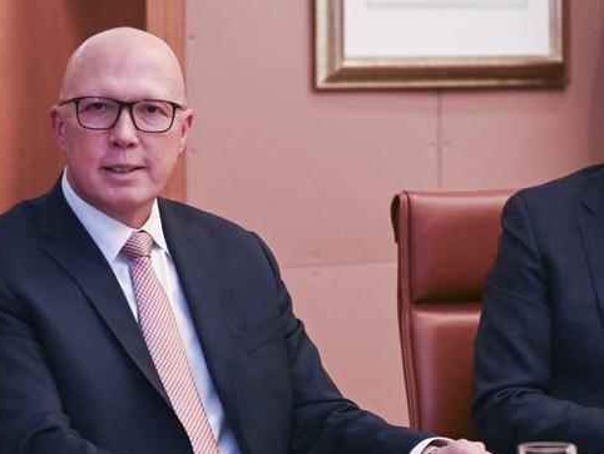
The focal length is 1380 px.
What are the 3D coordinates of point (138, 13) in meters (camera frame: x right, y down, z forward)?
(-0.50, -0.65, 4.26)

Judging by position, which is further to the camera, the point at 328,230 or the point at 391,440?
the point at 328,230

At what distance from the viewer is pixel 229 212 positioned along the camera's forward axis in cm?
429

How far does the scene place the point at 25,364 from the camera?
221 centimetres

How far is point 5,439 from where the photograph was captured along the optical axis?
2.14 metres

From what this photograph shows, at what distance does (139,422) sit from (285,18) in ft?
7.28

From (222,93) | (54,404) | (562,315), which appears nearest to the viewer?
(54,404)

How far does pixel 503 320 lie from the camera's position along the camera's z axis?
9.36 ft

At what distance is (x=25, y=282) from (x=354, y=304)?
7.38 ft

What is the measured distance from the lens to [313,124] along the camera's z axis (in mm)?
4375

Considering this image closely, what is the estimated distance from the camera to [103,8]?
15.1ft

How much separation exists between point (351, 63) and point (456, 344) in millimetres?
1524

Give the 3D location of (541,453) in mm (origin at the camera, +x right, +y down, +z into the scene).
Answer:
(251, 237, 1438)

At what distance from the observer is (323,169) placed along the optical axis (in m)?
4.42

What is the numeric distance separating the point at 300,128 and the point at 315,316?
0.60m

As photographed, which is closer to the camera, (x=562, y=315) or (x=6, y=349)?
(x=6, y=349)

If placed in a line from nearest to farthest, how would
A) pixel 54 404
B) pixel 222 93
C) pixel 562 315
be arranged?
pixel 54 404 < pixel 562 315 < pixel 222 93

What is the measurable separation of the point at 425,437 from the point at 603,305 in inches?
28.4

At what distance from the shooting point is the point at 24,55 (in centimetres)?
481

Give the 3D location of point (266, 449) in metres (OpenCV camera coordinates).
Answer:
(-0.06, 0.40, 2.49)

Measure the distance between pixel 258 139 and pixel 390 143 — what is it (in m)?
0.45

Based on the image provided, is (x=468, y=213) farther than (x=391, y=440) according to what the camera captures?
Yes

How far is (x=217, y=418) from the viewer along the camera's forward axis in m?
2.49
